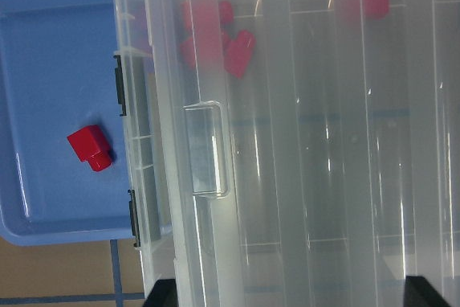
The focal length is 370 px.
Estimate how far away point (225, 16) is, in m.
0.307
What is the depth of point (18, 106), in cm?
49.4
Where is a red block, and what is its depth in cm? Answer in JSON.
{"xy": [90, 144], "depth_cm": 47.1}
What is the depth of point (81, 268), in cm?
52.3
